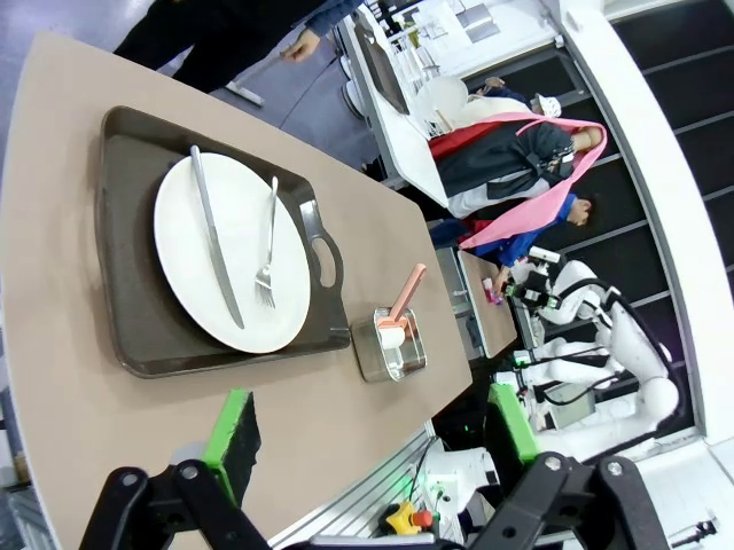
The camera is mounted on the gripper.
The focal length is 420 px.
depth at the spot at (164, 99): 46.3cm
the spot at (415, 402) z-depth: 82.6cm
depth excess of the spot at (669, 55) over the spot at (36, 400): 297.7cm
farther target (the spot at (185, 130), the spot at (12, 303)): the spot at (185, 130)
the spot at (218, 299) depth (from camera): 44.3cm
measured distance the spot at (669, 55) to the spot at (218, 299): 513.0cm
